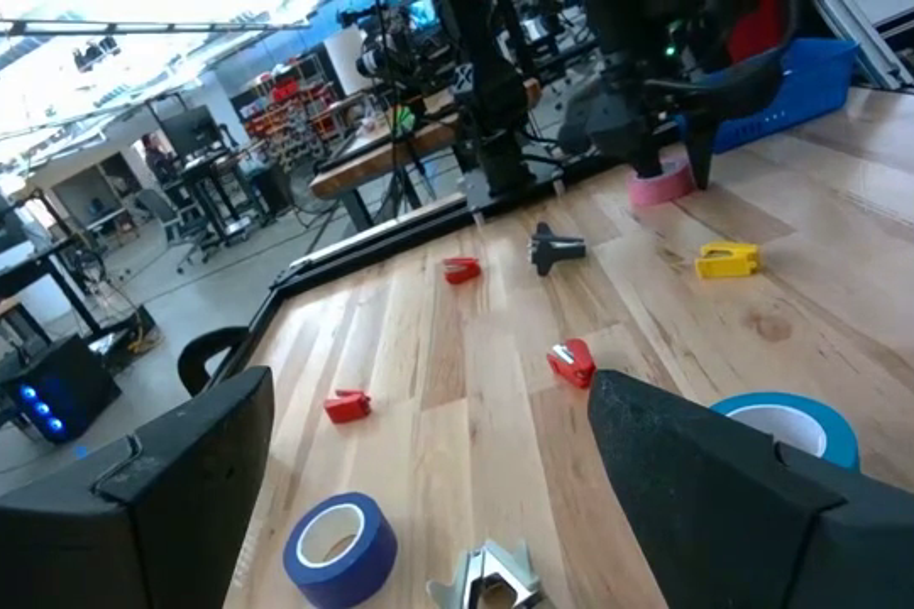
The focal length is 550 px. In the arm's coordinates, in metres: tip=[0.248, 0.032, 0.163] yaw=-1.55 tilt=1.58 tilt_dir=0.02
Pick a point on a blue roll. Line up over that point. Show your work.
Blue roll: at (786, 425)
Spot straight below the gripper: below the image
Offset right in the image ≈ 0.121 m
Offset up in the image ≈ 0.120 m
Image right, in the arm's axes = (cos(yaw), sin(yaw)) = (cos(-1.55), sin(-1.55)) = (0.021, -1.000)
Image up, in the arm's axes = (-sin(yaw), cos(yaw)) = (1.000, 0.021)
Move = offset right * image right + offset up * image up = 0.121 * (0.021, -1.000) + 0.120 * (1.000, 0.021) = (0.123, -0.118) m
New position = tip + move = (0.248, 0.032) + (0.123, -0.118) = (0.371, -0.086) m
Length of the move = sqrt(0.123^2 + (-0.118)^2) = 0.170 m
Lined up already (within 0.02 m)? 0.170 >= 0.02, so no
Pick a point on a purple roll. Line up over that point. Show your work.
Purple roll: at (337, 545)
Spot straight below the gripper: below the image
Offset right in the image ≈ -0.111 m
Offset up in the image ≈ 0.150 m
Image right, in the arm's axes = (cos(yaw), sin(yaw)) = (cos(-1.55), sin(-1.55)) = (0.021, -1.000)
Image up, in the arm's axes = (-sin(yaw), cos(yaw)) = (1.000, 0.021)
Move = offset right * image right + offset up * image up = -0.111 * (0.021, -1.000) + 0.150 * (1.000, 0.021) = (0.148, 0.114) m
New position = tip + move = (0.248, 0.032) + (0.148, 0.114) = (0.396, 0.146) m
Length of the move = sqrt(0.148^2 + 0.114^2) = 0.187 m
Lined up already (within 0.02 m)? 0.187 >= 0.02, so no
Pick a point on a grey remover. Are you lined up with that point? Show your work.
Grey remover: at (490, 581)
Spot straight below the gripper: below the image
Offset right in the image ≈ -0.030 m
Offset up in the image ≈ 0.097 m
Image right, in the arm's axes = (cos(yaw), sin(yaw)) = (cos(-1.55), sin(-1.55)) = (0.021, -1.000)
Image up, in the arm's axes = (-sin(yaw), cos(yaw)) = (1.000, 0.021)
Move = offset right * image right + offset up * image up = -0.030 * (0.021, -1.000) + 0.097 * (1.000, 0.021) = (0.096, 0.032) m
New position = tip + move = (0.248, 0.032) + (0.096, 0.032) = (0.344, 0.064) m
Length of the move = sqrt(0.096^2 + 0.032^2) = 0.101 m
Lined up (within 0.02 m)? 0.101 >= 0.02, so no
